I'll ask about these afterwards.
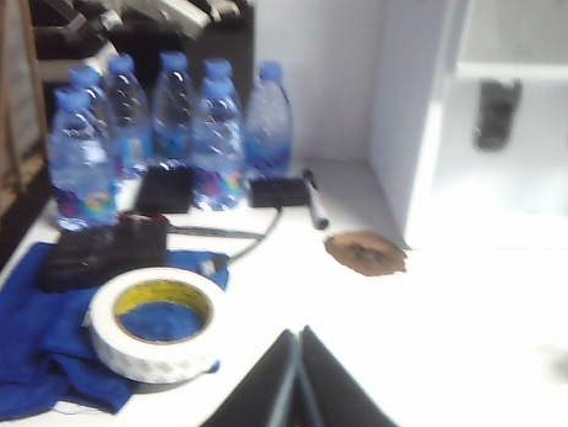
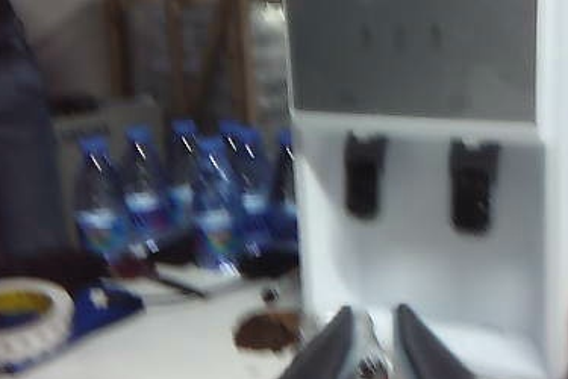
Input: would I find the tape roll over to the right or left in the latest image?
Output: left
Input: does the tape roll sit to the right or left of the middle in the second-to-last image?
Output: left
